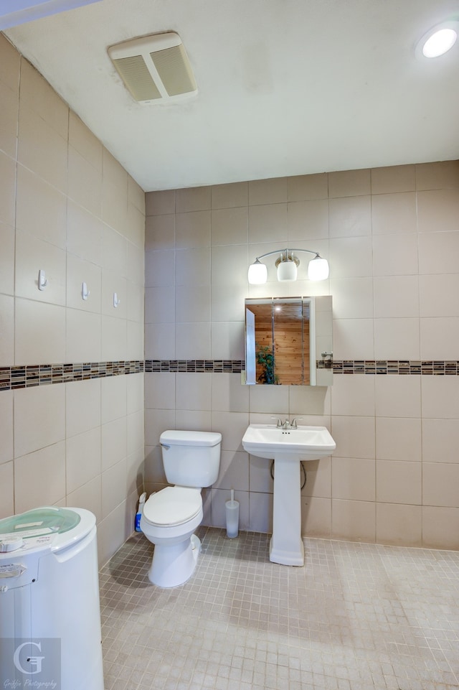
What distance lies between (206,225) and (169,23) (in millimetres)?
1188

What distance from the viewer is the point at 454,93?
1.51 metres

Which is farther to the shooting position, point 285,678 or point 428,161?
point 428,161

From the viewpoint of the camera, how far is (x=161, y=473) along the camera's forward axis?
2.35m

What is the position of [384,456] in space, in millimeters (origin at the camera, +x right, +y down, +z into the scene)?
(1032, 739, 2076)

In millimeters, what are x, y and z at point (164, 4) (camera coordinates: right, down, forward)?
(-235, -1230, 1130)

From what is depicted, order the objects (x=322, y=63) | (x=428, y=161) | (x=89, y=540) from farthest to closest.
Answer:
(x=428, y=161)
(x=322, y=63)
(x=89, y=540)

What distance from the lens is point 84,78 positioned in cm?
144

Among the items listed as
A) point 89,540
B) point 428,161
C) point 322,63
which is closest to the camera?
point 89,540

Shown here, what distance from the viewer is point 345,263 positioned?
2.15m

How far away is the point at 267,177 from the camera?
224 centimetres

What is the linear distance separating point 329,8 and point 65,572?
7.06ft

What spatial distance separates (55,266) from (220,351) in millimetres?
1184

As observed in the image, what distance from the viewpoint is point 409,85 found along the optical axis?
147 centimetres

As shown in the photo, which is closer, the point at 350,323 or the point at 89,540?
the point at 89,540

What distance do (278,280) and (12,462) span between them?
1795mm

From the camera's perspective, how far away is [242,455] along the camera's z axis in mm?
2242

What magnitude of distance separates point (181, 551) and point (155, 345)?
1.35 metres

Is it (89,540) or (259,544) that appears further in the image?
(259,544)

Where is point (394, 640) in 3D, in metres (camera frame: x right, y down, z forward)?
(0.74, 1.32, 1.40)

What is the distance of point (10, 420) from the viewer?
1259 mm

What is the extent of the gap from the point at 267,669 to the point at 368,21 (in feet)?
8.47

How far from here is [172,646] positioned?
1.37 metres
